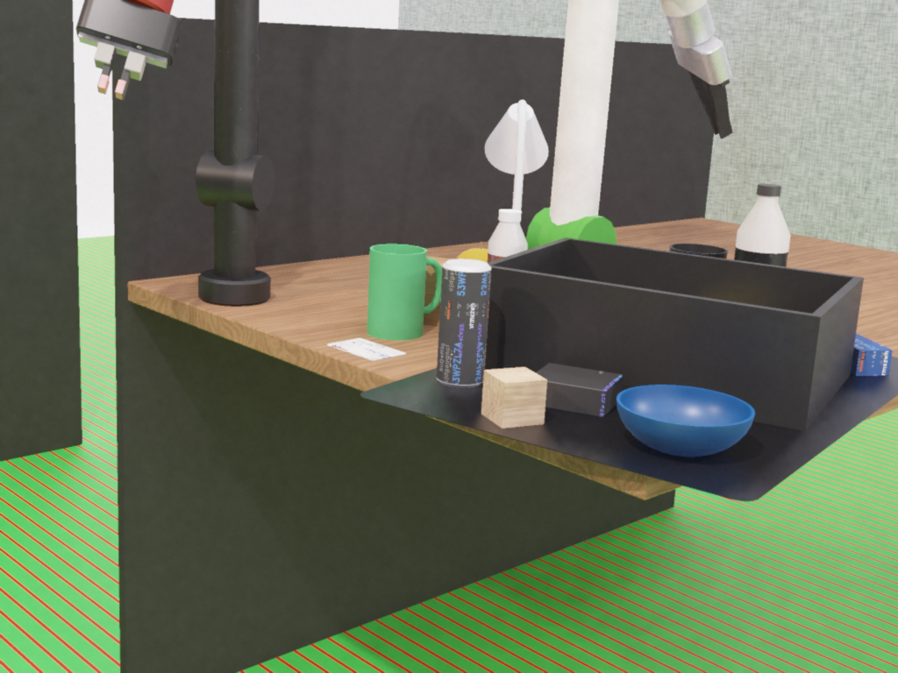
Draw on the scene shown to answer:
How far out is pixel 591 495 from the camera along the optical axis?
104.21 inches

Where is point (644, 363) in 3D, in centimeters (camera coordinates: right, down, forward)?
(21.1, 2.9, 130.0)

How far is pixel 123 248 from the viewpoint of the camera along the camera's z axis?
68.11 inches

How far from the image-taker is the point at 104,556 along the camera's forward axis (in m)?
2.457

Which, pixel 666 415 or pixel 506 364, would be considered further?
pixel 506 364

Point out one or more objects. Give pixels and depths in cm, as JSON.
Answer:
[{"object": "mug", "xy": [399, 291], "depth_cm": 148.7}, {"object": "card", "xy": [367, 349], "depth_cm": 145.1}]

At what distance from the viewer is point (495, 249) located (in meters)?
1.628

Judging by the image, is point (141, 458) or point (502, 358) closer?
point (502, 358)

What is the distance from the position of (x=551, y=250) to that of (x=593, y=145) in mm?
177

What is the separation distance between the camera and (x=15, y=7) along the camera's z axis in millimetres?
2721

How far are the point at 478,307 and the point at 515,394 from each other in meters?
0.144

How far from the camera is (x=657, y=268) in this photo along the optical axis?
1534 millimetres

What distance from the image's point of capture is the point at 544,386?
1197 mm

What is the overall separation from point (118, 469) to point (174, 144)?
0.495 meters

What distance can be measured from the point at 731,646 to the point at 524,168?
97.2cm

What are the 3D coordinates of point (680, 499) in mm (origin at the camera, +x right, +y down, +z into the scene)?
(561, 397, 2936)

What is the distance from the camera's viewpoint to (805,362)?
121.9 centimetres

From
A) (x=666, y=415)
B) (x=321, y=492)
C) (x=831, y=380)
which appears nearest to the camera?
(x=666, y=415)
